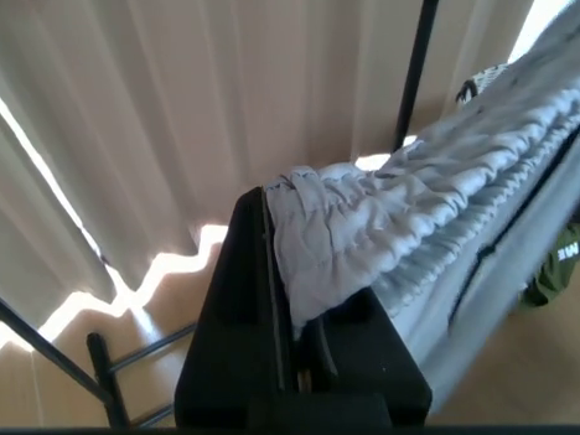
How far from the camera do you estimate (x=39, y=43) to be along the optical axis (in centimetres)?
59.7

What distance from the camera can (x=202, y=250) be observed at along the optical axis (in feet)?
3.71

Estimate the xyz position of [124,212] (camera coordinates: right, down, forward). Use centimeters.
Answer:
(-38.8, -1.3, 90.2)

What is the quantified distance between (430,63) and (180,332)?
97.9 cm

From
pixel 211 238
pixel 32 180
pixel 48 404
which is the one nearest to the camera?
pixel 32 180

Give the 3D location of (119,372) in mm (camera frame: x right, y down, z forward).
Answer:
(-418, 378, 940)

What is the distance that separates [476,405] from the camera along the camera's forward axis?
923 millimetres

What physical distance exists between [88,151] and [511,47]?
1.23 meters

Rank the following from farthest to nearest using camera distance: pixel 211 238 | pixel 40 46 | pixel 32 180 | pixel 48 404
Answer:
1. pixel 211 238
2. pixel 48 404
3. pixel 32 180
4. pixel 40 46

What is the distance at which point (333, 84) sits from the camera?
0.99 m

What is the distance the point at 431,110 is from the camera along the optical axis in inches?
50.65

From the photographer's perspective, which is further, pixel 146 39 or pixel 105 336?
pixel 105 336

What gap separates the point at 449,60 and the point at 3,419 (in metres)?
1.47

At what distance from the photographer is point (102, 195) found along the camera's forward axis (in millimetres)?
832

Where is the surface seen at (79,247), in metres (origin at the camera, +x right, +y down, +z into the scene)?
(-0.478, 0.067, 0.864)

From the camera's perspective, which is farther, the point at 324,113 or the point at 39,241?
the point at 324,113

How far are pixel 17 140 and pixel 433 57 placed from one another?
1018 mm

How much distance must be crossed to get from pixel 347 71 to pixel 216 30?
1.223 ft

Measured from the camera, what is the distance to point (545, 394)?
3.091ft

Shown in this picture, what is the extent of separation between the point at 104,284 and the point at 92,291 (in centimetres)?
3.8

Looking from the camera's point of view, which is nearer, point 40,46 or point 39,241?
point 40,46

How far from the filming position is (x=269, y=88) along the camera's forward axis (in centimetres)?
90.0

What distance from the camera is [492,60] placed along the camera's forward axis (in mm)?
1274
